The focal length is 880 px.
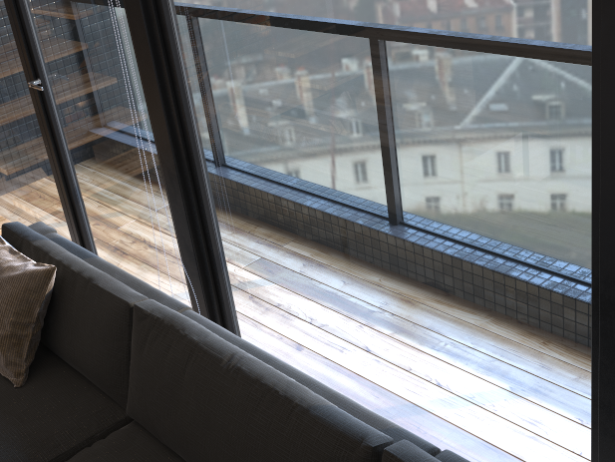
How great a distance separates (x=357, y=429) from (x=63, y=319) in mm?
1269

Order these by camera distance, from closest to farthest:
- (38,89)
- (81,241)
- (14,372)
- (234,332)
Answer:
(14,372), (234,332), (38,89), (81,241)

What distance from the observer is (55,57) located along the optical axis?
3.46 meters

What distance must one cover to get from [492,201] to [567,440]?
62cm

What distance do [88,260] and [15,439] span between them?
0.71 metres

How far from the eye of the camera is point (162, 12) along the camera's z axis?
2.71 m

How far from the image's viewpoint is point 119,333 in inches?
101

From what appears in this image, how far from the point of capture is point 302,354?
9.72 ft

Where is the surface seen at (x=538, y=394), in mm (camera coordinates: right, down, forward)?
(558, 396, 2205)

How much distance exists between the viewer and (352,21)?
7.04 feet

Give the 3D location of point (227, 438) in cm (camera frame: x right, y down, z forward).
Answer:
(-20, 51, 217)

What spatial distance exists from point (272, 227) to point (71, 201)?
1.46 metres

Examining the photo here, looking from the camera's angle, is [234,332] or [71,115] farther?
[71,115]

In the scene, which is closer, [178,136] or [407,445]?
[407,445]

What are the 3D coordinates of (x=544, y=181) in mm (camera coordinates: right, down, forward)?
(500, -106, 1921)

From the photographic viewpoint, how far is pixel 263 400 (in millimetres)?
2104

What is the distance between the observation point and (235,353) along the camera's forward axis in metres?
2.24

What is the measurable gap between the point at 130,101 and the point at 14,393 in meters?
1.10

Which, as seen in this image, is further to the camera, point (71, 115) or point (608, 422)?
point (71, 115)

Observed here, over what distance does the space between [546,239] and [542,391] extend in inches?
16.6

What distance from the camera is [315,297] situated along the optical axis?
9.06ft

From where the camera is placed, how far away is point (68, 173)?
3805mm

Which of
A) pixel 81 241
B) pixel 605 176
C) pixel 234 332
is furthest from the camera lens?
pixel 81 241
